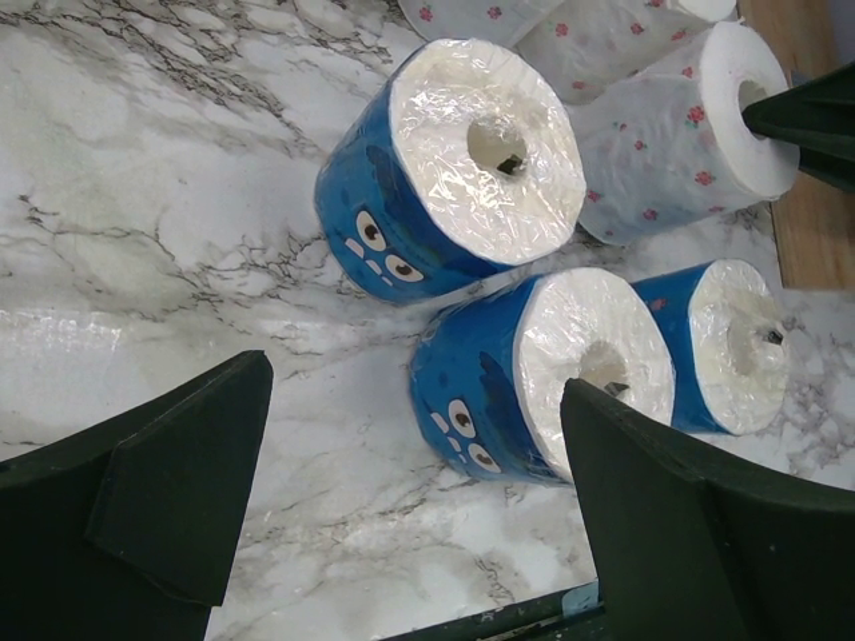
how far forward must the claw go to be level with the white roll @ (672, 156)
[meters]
0.201
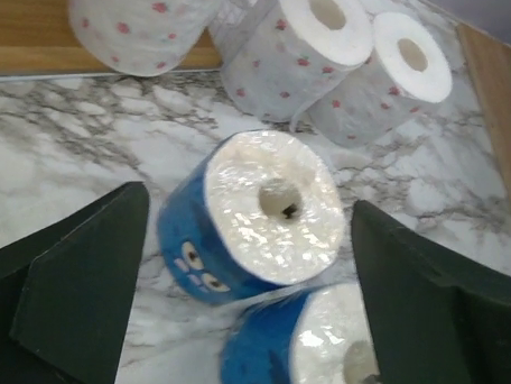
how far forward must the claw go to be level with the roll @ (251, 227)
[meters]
0.063
